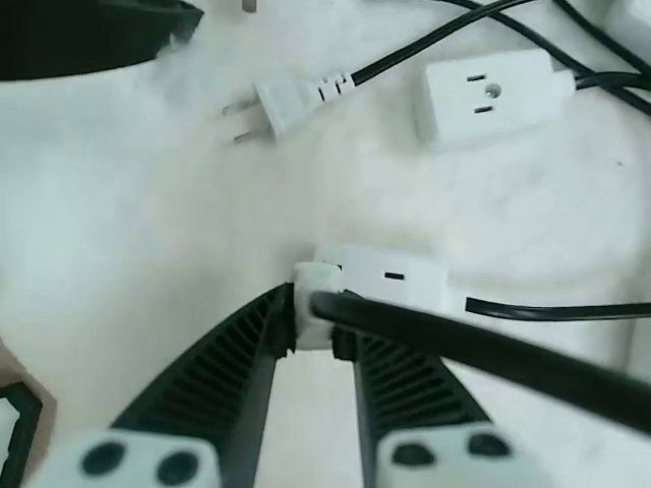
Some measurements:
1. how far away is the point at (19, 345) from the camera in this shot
179 mm
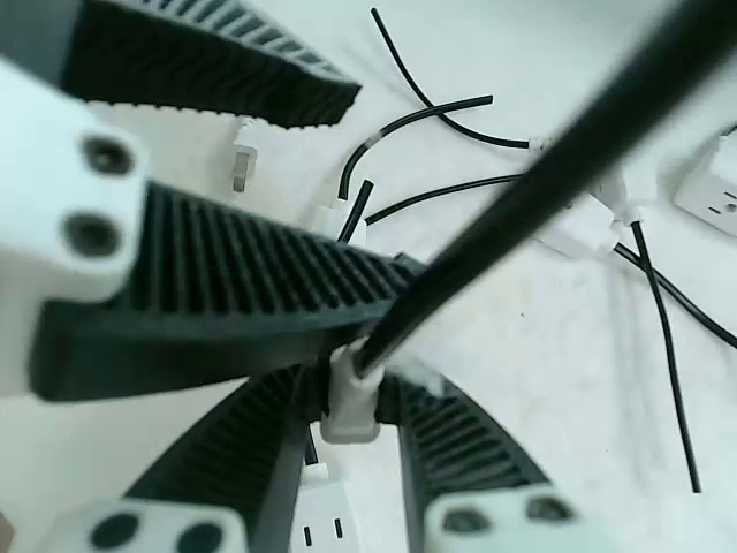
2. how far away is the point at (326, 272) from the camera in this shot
84 mm
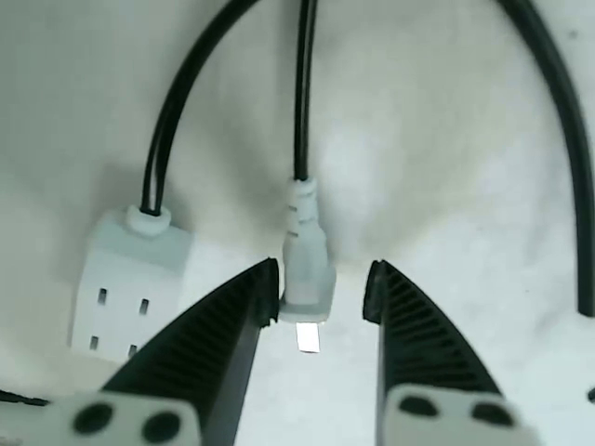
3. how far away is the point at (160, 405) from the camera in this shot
74 mm
